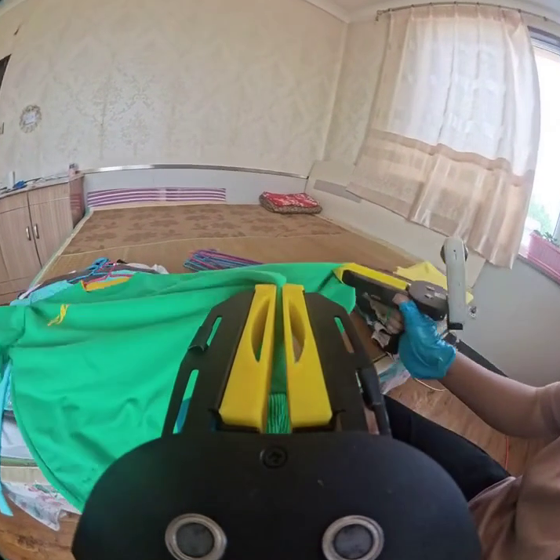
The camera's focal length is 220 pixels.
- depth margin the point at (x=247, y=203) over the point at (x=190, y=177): 44 centimetres
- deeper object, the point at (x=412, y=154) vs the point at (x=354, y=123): The point at (x=354, y=123)
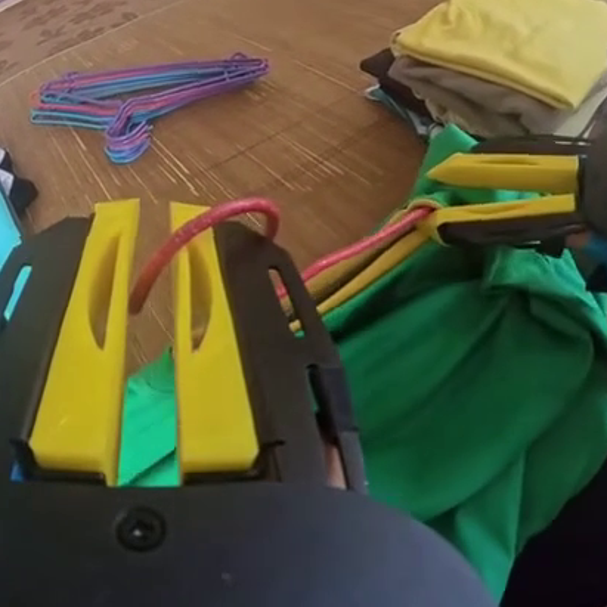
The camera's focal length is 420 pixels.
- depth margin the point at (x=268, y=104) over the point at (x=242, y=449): 67 centimetres
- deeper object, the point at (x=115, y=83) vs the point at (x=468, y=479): The point at (x=115, y=83)
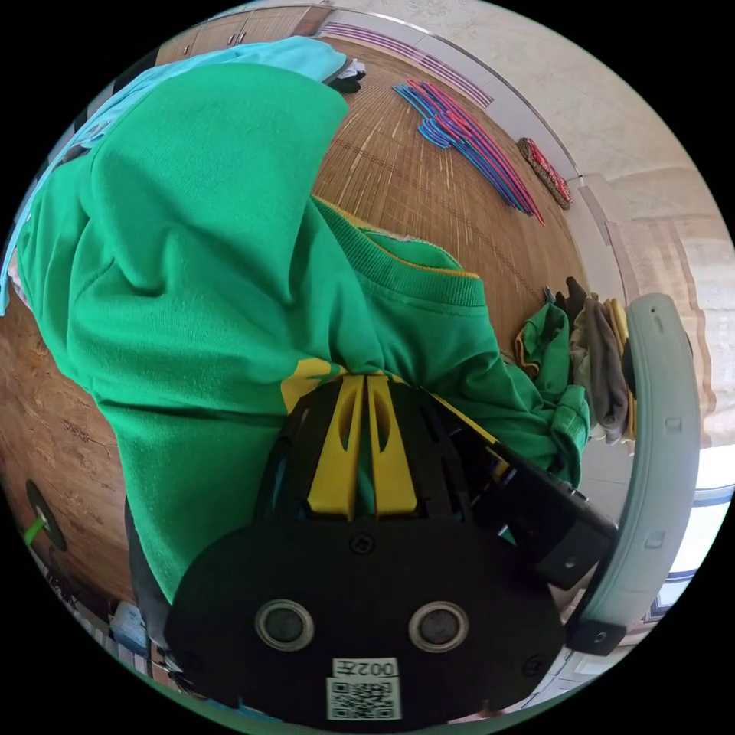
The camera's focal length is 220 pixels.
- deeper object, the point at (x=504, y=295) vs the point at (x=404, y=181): The point at (x=504, y=295)
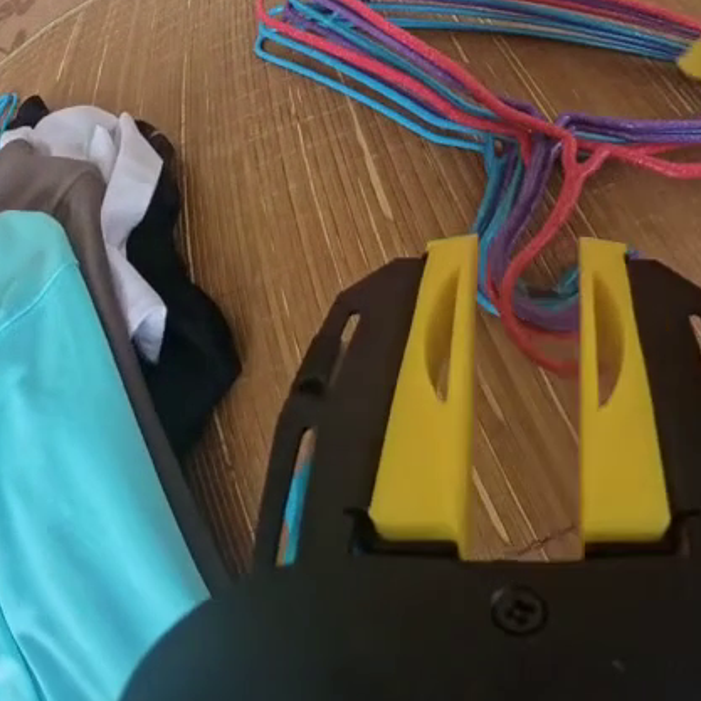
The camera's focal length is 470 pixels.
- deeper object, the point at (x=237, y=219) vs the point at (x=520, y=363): The point at (x=237, y=219)
